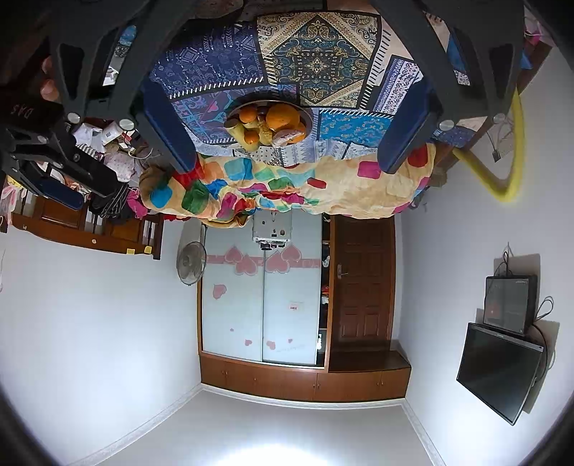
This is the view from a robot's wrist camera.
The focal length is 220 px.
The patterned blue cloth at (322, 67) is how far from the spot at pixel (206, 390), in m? 3.15 metres
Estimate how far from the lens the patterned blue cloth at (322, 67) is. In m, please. 0.29 metres
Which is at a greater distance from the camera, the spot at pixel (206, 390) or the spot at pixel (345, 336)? the spot at pixel (345, 336)
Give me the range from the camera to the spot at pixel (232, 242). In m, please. 2.45 metres
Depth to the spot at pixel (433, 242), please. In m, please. 1.80 metres
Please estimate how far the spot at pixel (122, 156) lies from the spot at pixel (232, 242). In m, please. 1.71 metres
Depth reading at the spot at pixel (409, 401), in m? 1.68 metres
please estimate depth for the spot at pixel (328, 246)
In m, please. 2.37 metres
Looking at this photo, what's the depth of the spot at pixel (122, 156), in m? 0.82 metres
